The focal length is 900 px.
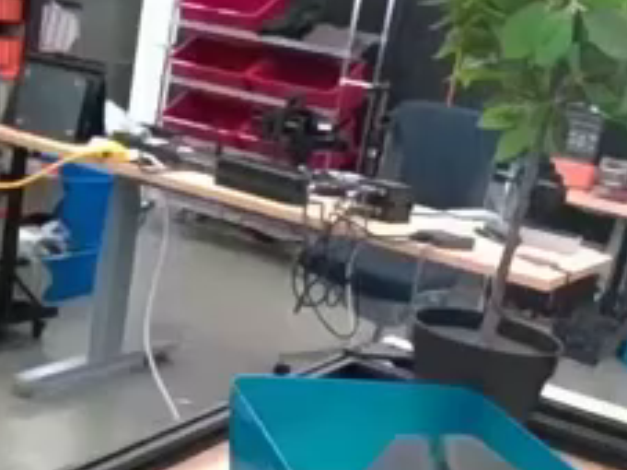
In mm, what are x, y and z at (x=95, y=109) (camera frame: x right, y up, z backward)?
(-684, 388, -2915)

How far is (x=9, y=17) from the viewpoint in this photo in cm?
325.9

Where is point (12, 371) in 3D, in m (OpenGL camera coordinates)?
(-1.030, -0.475, -3.088)

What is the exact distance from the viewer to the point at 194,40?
4.914 metres

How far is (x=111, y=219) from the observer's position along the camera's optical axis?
3.262 metres

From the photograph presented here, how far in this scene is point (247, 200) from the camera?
250.9 cm

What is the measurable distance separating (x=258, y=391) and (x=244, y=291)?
13.127 ft

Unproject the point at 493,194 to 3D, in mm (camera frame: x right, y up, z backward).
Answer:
(594, 126, -2954)

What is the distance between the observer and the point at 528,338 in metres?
0.731

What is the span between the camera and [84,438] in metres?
2.648

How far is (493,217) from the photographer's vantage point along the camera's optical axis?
278.0 cm

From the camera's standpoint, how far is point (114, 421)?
280.5 cm

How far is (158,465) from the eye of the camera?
57.7 cm
